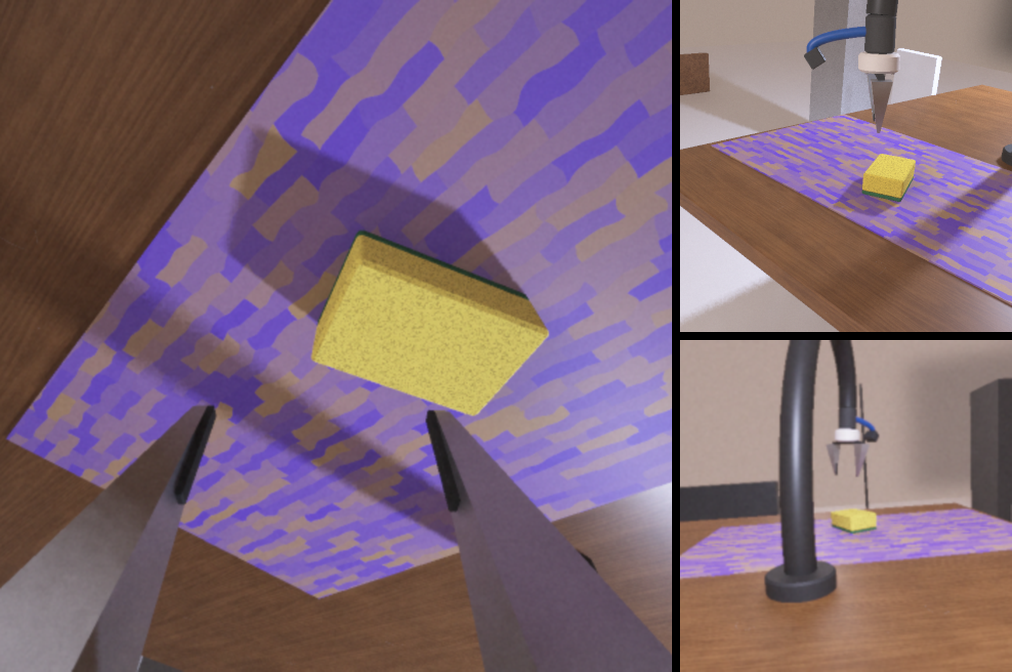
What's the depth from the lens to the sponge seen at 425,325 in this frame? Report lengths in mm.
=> 189
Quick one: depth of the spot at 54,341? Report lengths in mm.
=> 261
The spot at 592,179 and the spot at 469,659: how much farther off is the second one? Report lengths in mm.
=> 367
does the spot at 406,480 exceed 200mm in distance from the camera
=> Yes.
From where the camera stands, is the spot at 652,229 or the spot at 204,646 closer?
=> spot at 652,229
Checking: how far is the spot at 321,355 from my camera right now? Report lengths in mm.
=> 203
